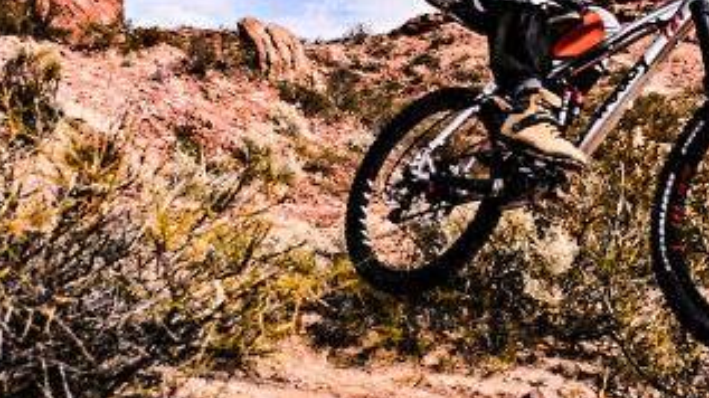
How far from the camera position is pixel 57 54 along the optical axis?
38.5 feet

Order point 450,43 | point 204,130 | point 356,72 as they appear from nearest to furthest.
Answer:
point 204,130 < point 356,72 < point 450,43

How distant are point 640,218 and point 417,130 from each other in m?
1.75

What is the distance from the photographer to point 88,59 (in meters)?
12.7

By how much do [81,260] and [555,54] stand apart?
2.85m

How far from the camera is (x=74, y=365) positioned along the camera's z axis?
2933 millimetres

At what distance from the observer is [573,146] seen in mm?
4491

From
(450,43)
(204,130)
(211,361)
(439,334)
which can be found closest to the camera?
(211,361)

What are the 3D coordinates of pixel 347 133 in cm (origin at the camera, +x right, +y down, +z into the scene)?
(-10, -96, 1345)

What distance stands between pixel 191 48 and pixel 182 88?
1.26 m

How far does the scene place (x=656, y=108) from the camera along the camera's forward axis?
988 cm

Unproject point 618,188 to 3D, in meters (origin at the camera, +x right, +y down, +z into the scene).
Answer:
(1.90, -0.08, 6.74)

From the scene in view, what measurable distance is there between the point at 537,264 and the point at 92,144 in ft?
11.9

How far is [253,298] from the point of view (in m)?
3.42

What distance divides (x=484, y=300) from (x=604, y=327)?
0.79 meters

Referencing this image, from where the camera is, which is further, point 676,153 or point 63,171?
point 676,153

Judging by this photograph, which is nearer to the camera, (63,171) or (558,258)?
(63,171)

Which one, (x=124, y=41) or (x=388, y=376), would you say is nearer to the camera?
(x=388, y=376)

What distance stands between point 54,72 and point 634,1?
17254 mm

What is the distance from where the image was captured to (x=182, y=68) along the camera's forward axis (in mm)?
12989

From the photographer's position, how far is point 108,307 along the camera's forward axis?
303 centimetres

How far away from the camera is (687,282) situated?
4.19 m

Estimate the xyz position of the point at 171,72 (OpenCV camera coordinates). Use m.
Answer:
(-2.52, -1.74, 12.74)
